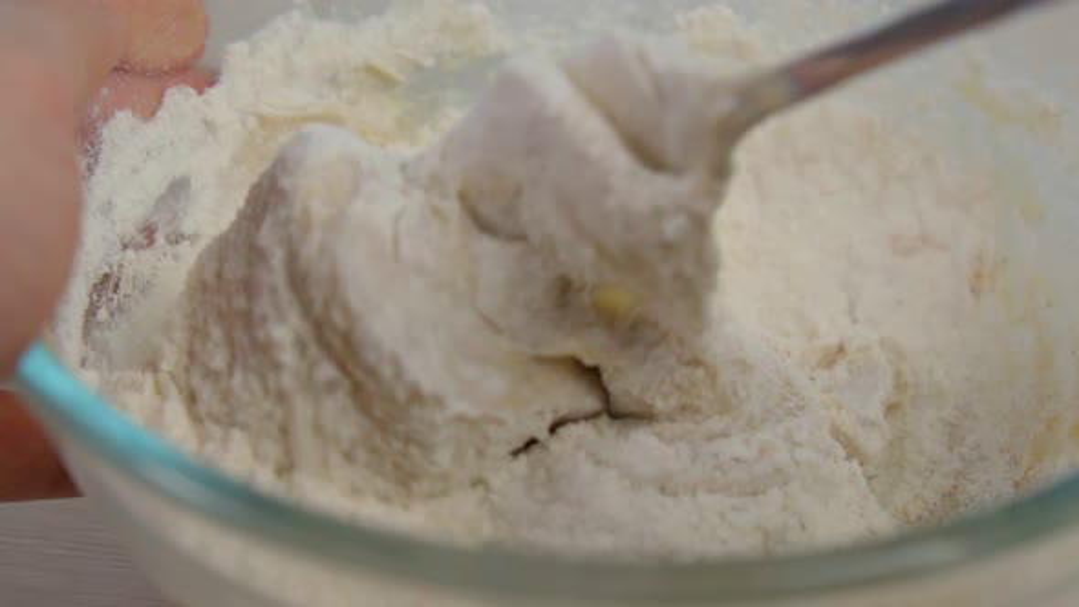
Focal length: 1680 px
What's the z-distance of the clump of dough in flour @ x=465, y=282 from the camera?
A) 0.263 m B) 0.128 m
A)
Who is nearer to the camera, the spot at pixel x=725, y=375 or the spot at pixel x=964, y=74?
A) the spot at pixel x=964, y=74 B) the spot at pixel x=725, y=375
B)
how far the clump of dough in flour @ x=465, y=282 from the spot at pixel x=209, y=401
A) 0.095 m B) 0.045 m C) 0.021 m
B)
